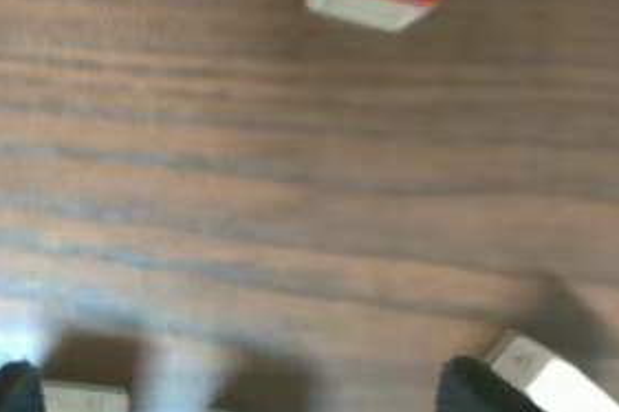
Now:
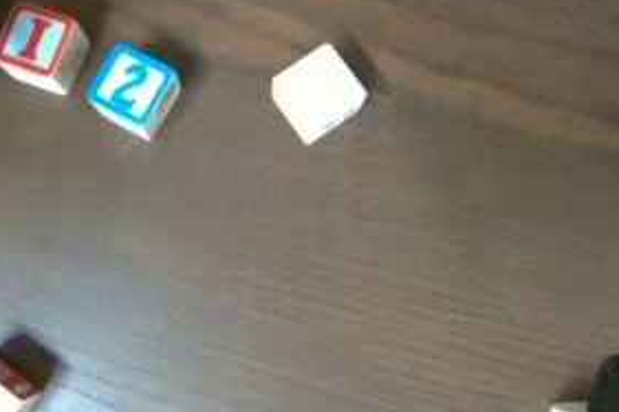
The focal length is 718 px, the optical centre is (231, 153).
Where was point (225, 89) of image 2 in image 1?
out of view
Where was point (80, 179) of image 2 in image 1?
out of view
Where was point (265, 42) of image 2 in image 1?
[415, 320]
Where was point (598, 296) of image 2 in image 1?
out of view
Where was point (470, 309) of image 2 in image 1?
out of view
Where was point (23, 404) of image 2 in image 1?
out of view
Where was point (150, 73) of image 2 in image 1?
out of view
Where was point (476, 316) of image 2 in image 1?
out of view
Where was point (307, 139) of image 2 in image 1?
out of view
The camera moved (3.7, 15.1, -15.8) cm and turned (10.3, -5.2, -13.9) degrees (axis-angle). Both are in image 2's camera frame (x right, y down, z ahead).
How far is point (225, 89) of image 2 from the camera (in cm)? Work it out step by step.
Match in image 1: out of view, so can't triangulate
Depth by eye: about 34.4 cm
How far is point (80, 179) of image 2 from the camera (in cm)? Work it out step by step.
Match in image 1: out of view, so can't triangulate
Depth by eye: about 33.8 cm
